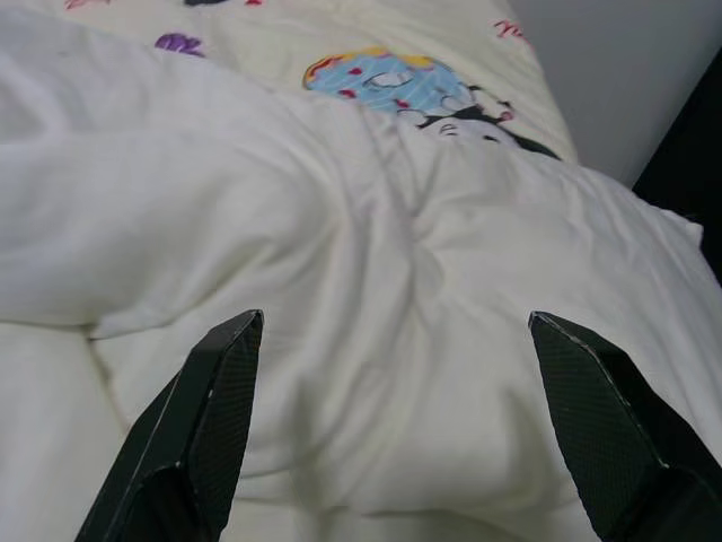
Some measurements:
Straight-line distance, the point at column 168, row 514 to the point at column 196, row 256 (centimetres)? 12.0 centimetres
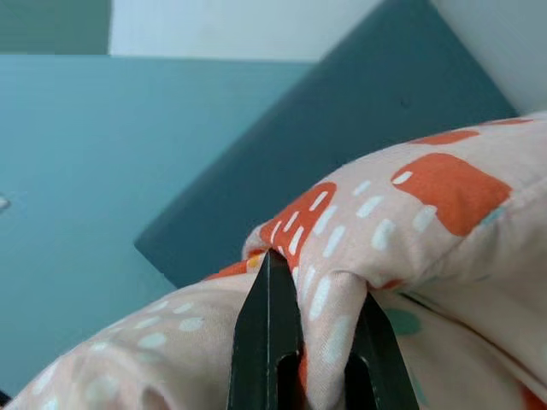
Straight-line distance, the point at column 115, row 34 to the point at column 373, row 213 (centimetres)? 105.6 centimetres
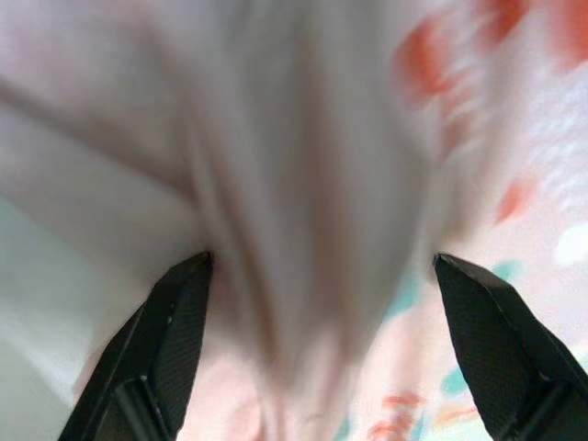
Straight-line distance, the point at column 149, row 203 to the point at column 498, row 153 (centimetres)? 9.2 centimetres
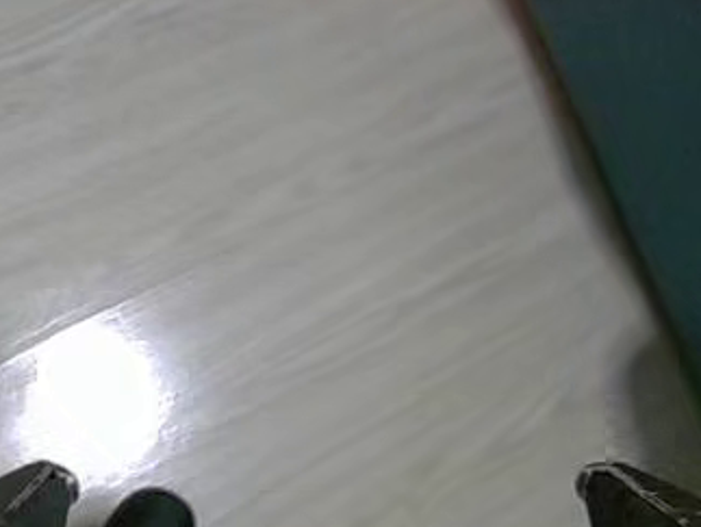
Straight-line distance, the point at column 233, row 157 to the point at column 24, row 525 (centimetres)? 63.6 centimetres
